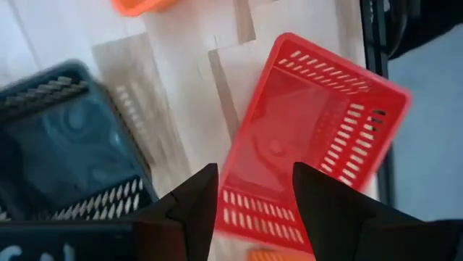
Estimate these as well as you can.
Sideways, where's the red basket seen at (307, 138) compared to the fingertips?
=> Right by 5.7 cm.
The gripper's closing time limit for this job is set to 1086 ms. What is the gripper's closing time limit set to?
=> The gripper's closing time limit is set to 1086 ms.
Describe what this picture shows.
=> A robot's dark gripper fingers hover over an empty red plastic basket on a light tabletop, with a dark basket to the left and bits of orange objects at the top and bottom.
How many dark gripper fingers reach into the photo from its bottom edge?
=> Two dark gripper fingers reach in from the bottom edge.
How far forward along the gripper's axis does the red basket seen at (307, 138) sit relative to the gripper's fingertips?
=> 10.3 cm.
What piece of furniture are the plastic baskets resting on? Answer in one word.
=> Table
